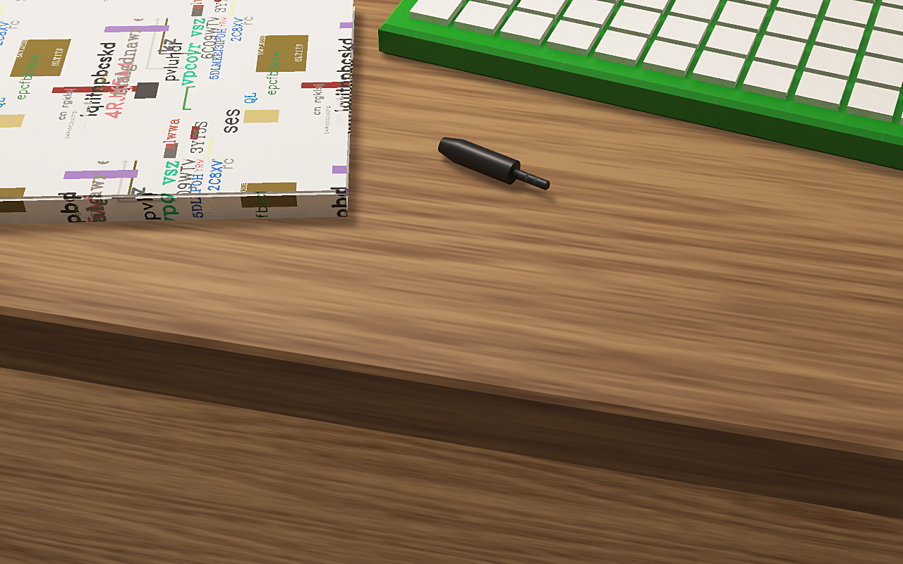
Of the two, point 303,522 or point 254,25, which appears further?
point 303,522

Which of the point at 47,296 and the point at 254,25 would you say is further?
the point at 254,25

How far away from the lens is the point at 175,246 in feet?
1.552

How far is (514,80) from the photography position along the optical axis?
0.540 metres

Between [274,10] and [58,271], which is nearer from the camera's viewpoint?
[58,271]

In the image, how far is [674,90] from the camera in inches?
20.36

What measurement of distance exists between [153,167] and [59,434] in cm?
99.4

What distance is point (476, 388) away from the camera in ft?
1.400

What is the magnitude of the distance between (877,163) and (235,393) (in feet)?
0.791

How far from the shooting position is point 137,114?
51.0cm

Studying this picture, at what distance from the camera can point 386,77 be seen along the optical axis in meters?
0.547

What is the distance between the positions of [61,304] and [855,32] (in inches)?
12.27

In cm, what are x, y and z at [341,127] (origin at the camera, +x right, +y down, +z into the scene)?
(-4.0, -5.6, 50.4)

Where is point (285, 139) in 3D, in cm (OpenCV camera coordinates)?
(-5.9, -5.1, 49.9)

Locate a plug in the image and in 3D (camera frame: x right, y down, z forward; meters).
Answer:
(487, 162), at (0.013, -0.042, 0.495)

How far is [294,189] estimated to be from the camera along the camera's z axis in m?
0.478

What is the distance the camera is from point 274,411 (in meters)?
0.454

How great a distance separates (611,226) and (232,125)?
0.141 meters
